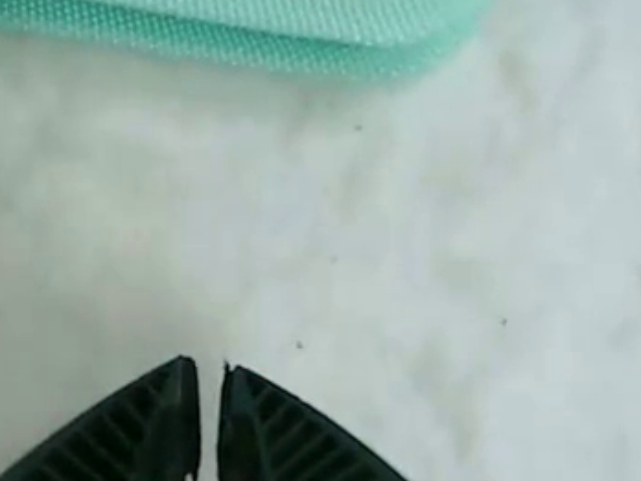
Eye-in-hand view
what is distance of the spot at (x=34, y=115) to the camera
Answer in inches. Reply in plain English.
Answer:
Approximately 6.6 inches.
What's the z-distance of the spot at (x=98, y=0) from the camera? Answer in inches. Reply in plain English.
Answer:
Depth: 6.2 inches.
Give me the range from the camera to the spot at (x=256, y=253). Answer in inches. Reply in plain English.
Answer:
The camera is 6.7 inches from the spot at (x=256, y=253).
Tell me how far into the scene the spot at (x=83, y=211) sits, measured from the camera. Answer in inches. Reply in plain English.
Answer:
It's 6.6 inches away.
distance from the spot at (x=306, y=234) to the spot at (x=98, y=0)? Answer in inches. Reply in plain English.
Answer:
Looks like 2.4 inches.
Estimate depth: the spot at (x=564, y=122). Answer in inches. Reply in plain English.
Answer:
About 7.5 inches from the camera.
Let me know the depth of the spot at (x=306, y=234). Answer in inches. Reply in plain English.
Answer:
The depth is 6.8 inches.
